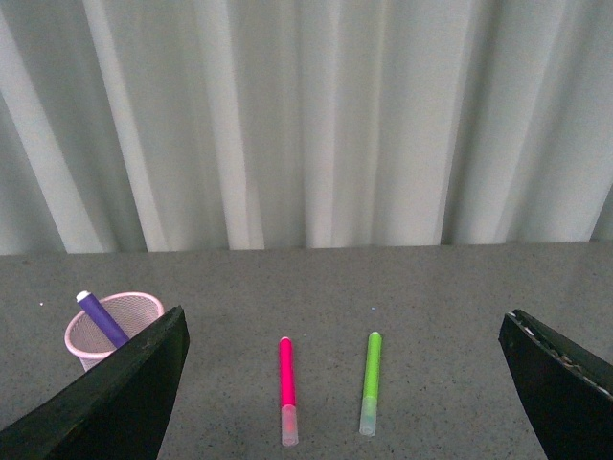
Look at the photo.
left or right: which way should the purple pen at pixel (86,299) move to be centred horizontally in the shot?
right
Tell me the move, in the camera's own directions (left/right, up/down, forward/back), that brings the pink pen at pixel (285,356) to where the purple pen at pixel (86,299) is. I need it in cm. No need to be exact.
left: 16; up: 9; back: 13
